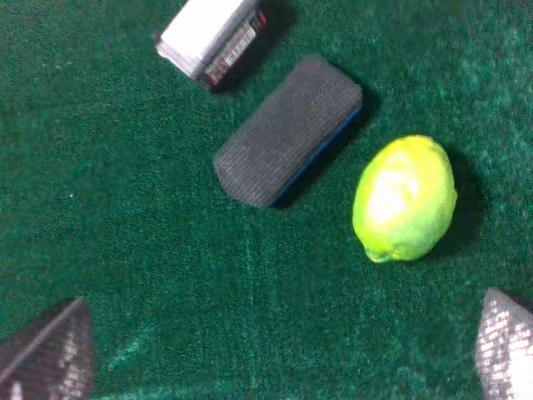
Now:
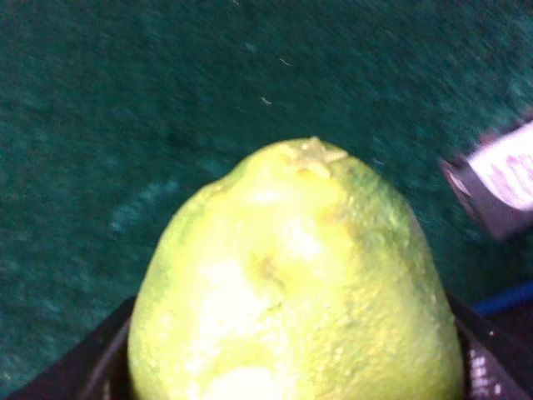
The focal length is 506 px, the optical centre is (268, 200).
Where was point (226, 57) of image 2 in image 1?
[22, 55]
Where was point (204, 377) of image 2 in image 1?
out of view
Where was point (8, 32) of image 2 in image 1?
out of view
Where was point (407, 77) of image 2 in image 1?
[133, 24]
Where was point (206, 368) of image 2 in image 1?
out of view
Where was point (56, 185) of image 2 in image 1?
out of view
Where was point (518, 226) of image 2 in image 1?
[203, 73]
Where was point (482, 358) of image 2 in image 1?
out of view
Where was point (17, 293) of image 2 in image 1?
out of view
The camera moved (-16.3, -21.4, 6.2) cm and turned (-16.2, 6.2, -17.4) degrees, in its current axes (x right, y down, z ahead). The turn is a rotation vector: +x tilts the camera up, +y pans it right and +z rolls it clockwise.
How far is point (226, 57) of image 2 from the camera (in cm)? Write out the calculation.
In image 1: (22, 55)
Lens distortion: small
Without the rotation = (22, 55) rotated by (16.2, -6.2, 17.4) degrees = (-4, -230)
Parallax in y = -230 - 57 = -287 px
Pixels from centre = -230 - 200 = -430 px
Depth = (focal length * move down - pixels from centre * move ahead) / parallax = (506 * (-21.4) - (-430) * 6.2) / (-287) = (-10828.4 - (-2666)) / (-287) = -8162.4 / (-287) = 28.4 cm
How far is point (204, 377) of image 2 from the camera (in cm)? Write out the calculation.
In image 1: out of view, so can't triangulate
Depth ~ 7.3 cm
